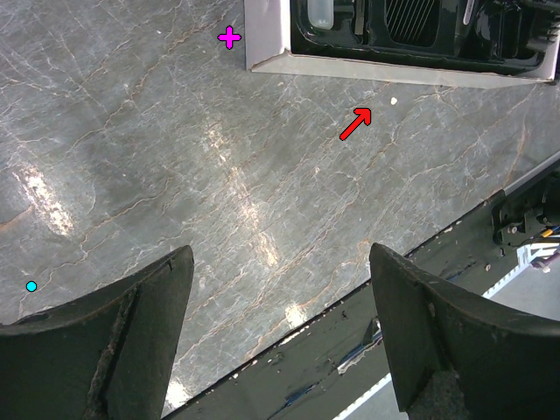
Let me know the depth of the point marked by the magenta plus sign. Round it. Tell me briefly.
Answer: That's 23 centimetres.
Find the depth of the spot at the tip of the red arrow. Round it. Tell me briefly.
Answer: 29 centimetres from the camera.
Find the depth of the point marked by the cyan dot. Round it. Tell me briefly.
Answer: Estimated at 21 centimetres.
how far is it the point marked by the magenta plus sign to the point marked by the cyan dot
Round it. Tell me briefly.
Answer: Straight line: 20 centimetres.
